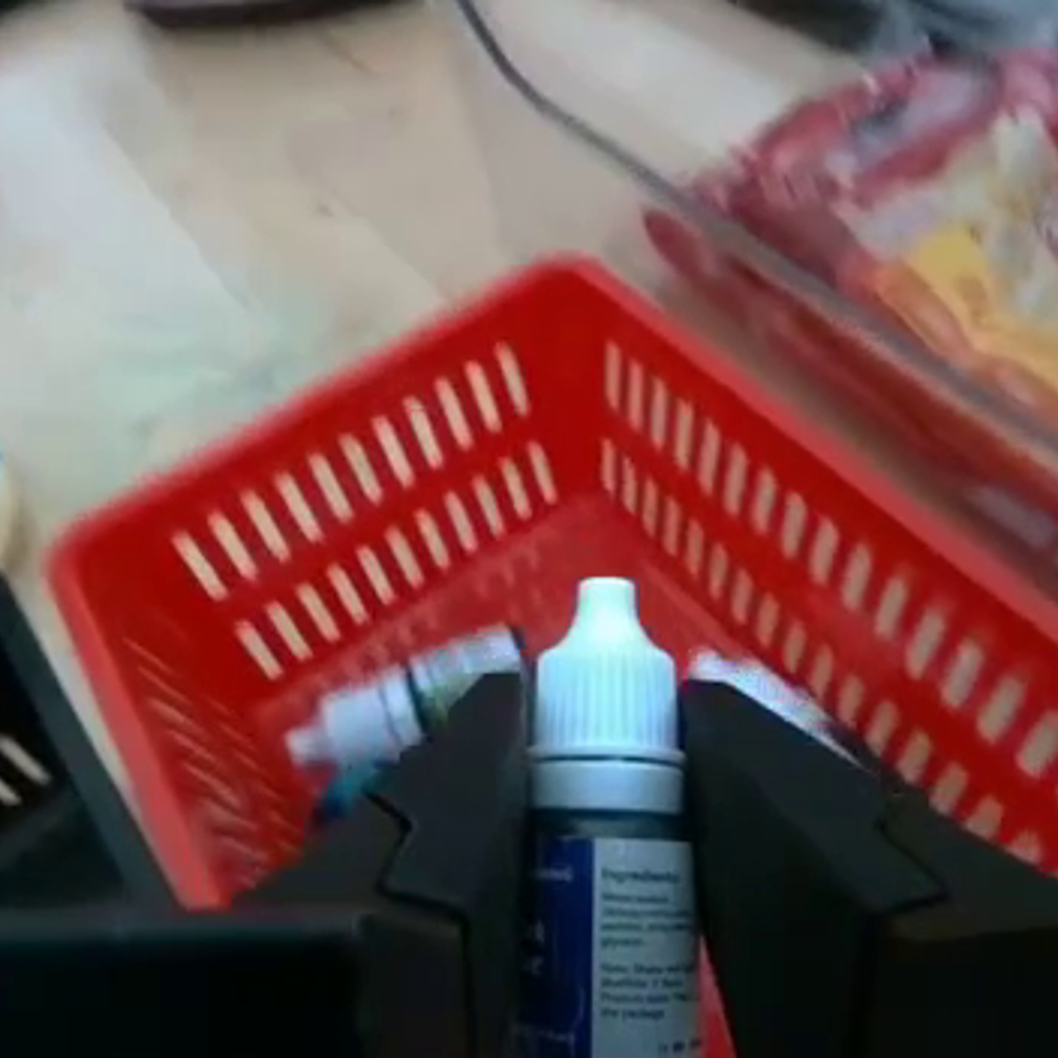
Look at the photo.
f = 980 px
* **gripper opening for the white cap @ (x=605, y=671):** 1.3 cm.
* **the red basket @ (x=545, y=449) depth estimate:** 20.7 cm.
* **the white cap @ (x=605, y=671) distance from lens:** 9.3 cm.
